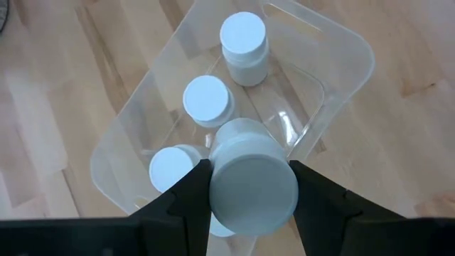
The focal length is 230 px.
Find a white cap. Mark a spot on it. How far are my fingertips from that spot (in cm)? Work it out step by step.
Where the fingertips would meet: pixel (250, 170), depth ≈ 11.0 cm
White cap: pixel (207, 104), depth ≈ 17.8 cm
Ahead = object depth - fingertip depth = 17.8 - 11.0 = 6.8 cm
Right of the fingertips ≈ -2.7 cm
Down from the fingertips ≈ -4.0 cm
Distance = sqrt(ahead^2 + right^2 + down^2) = sqrt(6.8^2 + (-2.7)^2 + (-4.0)^2) = 8.3 cm
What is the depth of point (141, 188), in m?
0.257
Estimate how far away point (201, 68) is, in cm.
26.1
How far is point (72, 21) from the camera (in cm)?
29.1
